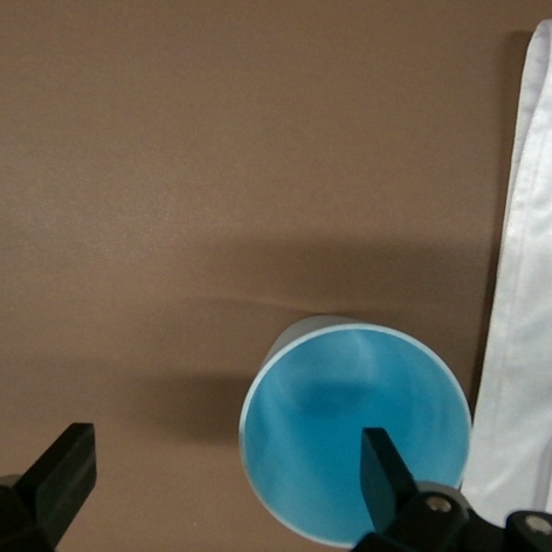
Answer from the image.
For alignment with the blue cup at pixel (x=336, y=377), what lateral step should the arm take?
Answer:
Right: 5.0 cm
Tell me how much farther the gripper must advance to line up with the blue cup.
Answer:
6.5 cm
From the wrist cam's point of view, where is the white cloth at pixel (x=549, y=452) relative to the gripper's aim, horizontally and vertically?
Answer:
Right: 15.9 cm, down: 3.3 cm
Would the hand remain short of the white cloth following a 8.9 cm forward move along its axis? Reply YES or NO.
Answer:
NO
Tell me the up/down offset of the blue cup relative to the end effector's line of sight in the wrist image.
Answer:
Up: 0.6 cm
